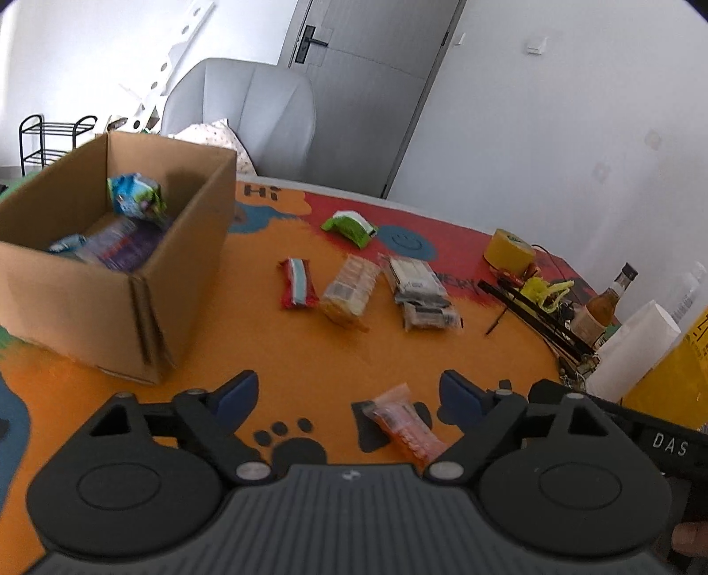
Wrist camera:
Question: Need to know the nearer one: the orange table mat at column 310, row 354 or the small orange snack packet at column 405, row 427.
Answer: the small orange snack packet

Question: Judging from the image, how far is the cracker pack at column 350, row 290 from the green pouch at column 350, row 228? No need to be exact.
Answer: about 14 cm

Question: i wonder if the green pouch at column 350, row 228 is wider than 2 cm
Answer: yes

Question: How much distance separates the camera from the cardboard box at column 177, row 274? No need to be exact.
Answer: about 18 cm

